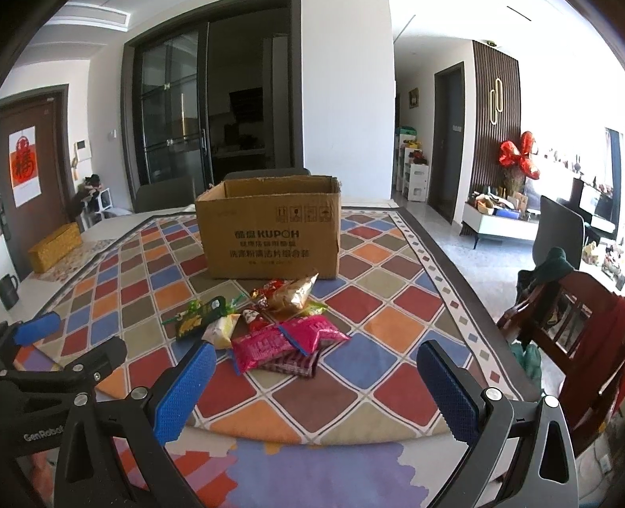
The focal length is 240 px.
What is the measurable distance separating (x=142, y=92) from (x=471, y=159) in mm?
3224

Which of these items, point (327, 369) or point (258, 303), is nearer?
point (327, 369)

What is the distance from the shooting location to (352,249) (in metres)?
0.517

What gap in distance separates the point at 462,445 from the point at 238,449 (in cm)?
21.5

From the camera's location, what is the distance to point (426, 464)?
13.9 cm

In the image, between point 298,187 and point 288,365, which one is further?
point 298,187

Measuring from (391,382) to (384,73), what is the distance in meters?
1.684

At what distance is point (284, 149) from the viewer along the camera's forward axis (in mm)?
1658

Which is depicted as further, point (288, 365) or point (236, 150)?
point (236, 150)

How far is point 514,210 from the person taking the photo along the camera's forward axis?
1855 millimetres

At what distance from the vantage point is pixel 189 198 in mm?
1008

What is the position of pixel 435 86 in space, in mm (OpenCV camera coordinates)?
(1735, -2443, 2568)

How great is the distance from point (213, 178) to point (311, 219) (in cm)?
167.1

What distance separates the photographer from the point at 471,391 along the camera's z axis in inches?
2.35

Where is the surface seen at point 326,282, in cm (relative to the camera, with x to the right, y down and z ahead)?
(2.4, 4.7, 41.0)

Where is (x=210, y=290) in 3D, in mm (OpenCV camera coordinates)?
(-177, 61, 395)

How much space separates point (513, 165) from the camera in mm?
1841

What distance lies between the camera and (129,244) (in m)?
0.604

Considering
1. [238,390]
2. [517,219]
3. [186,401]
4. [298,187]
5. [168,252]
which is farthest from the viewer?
[517,219]

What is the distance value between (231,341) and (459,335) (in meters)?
0.304

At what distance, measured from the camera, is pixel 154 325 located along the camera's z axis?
31.0cm

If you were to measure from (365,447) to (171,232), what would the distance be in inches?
28.69

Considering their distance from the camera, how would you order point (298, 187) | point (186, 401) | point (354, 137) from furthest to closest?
point (354, 137), point (298, 187), point (186, 401)
